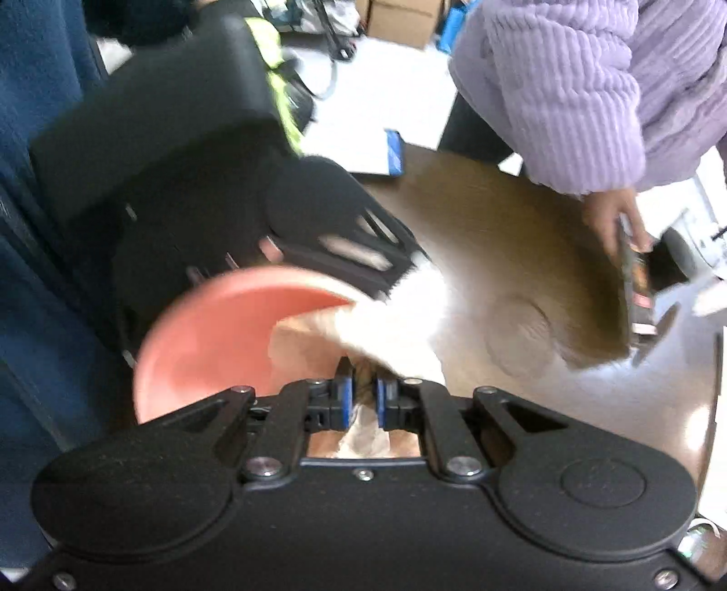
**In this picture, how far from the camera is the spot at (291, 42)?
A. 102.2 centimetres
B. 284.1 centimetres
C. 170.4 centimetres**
C

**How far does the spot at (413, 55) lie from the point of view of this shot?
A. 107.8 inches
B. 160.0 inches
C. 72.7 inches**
C

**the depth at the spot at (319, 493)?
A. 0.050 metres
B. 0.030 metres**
A

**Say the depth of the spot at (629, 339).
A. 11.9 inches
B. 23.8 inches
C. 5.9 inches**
A

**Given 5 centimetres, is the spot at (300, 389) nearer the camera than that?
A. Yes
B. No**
B

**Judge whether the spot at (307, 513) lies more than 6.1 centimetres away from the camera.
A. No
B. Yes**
A

